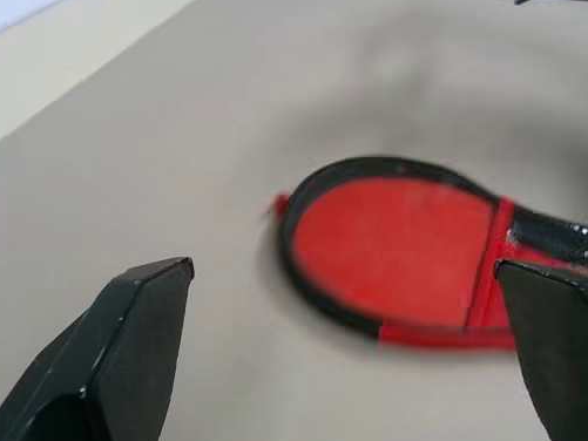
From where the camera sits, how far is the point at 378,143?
41.8cm

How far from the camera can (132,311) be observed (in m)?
0.071

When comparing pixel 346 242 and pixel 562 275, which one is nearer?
pixel 562 275

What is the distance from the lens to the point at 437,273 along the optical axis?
314mm

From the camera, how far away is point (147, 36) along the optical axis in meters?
0.598

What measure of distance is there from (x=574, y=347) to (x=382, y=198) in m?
0.294

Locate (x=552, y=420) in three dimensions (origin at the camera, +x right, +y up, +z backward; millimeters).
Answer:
(46, -36, -79)

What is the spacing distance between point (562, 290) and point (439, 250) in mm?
258

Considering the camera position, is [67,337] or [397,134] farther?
[397,134]

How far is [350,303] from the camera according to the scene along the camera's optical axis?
0.966ft

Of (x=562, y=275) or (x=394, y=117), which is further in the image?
(x=394, y=117)

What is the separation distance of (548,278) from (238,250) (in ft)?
0.877

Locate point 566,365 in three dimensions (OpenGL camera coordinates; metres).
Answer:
(0.046, -0.024, -0.075)

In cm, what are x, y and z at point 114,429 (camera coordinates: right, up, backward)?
(-2.4, -2.9, -6.2)

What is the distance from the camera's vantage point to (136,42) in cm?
58.5

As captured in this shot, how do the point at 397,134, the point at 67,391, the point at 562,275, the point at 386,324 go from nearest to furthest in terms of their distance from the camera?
the point at 67,391
the point at 562,275
the point at 386,324
the point at 397,134

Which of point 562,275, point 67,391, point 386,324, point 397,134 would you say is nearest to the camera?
point 67,391

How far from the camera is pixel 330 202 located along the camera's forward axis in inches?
14.15

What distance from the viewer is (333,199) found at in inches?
14.23

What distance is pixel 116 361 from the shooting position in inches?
2.53

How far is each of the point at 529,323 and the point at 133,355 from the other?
0.073 m
